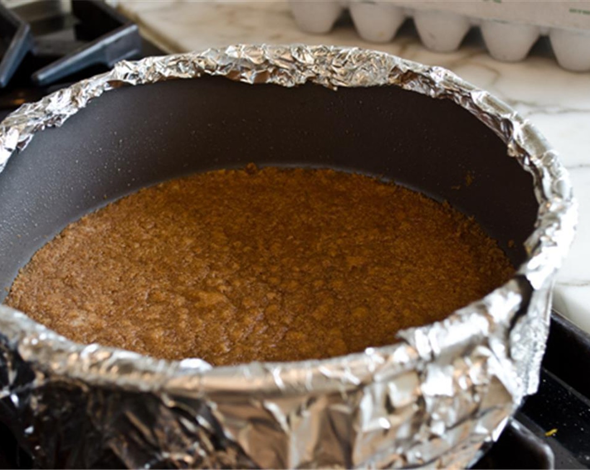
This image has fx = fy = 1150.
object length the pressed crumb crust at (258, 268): 22.3cm
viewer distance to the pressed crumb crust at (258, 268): 52.5cm
